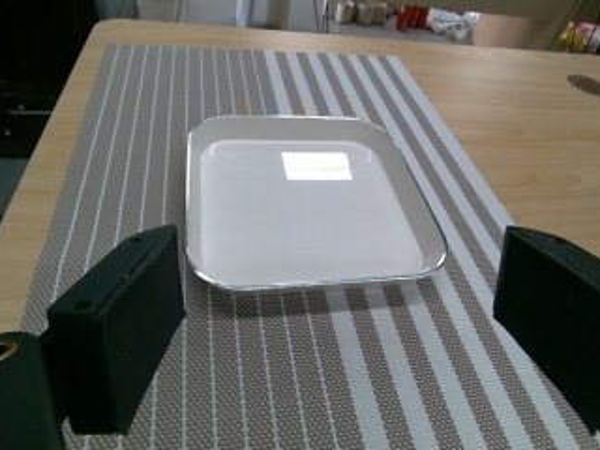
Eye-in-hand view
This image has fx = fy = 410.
What's the range from the camera to the tray at (310, 216) in centimetres?
Answer:
26.6 centimeters.
Ignore everything else; how wide is the tray at (310, 216) in centimetres?
Answer:
15.9 centimeters.
